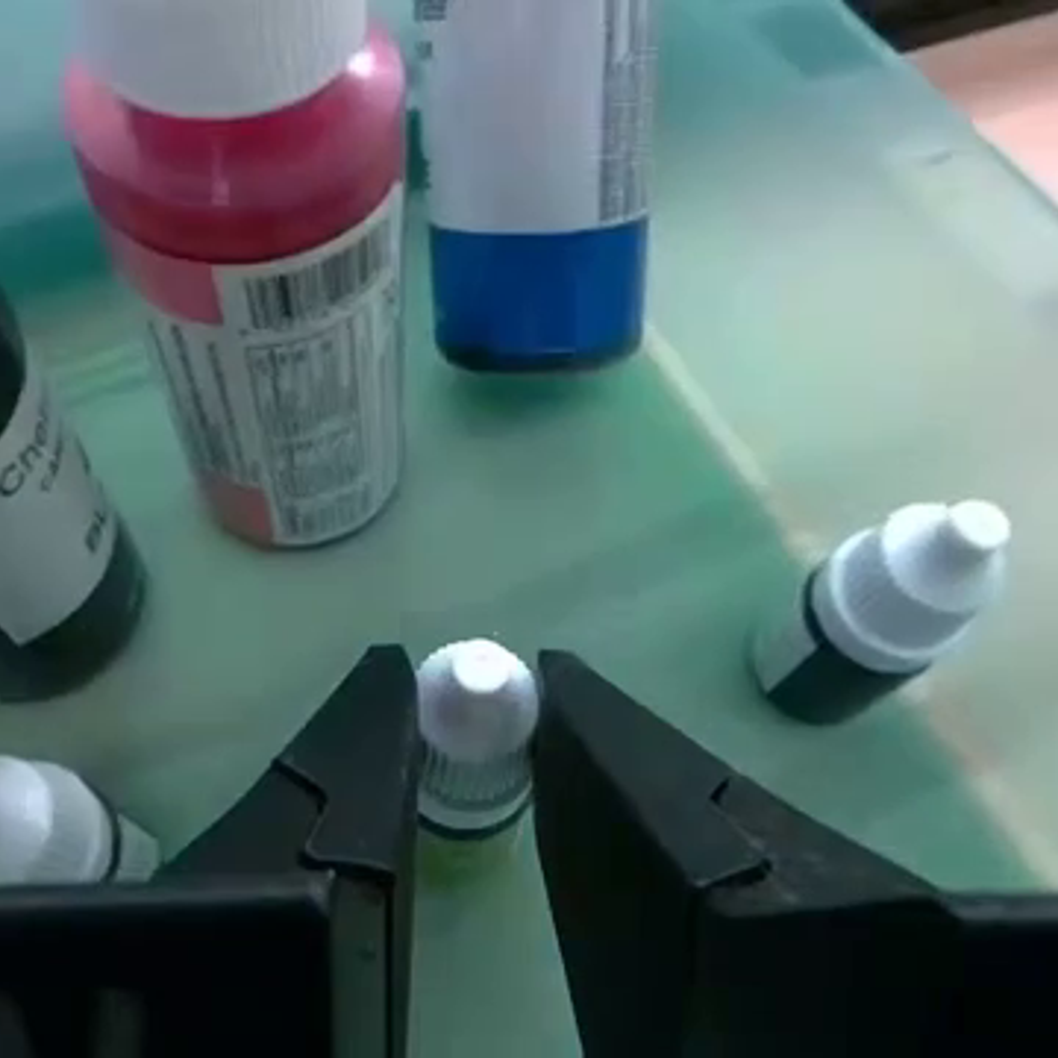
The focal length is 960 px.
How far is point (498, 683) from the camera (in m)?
0.096
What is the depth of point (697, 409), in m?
0.172
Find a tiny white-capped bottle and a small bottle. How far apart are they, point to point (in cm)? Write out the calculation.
Tiny white-capped bottle: pixel (471, 733), depth ≈ 9.5 cm
Small bottle: pixel (880, 601), depth ≈ 11.5 cm
Offset across the image ≈ 5.2 cm
Depth offset = 11.5 − 9.5 = 2.0 cm
Distance = √(offset across the image² + depth offset²) = √(5.2² + 2.0²) = 5.6 cm
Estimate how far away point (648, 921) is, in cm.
6.9
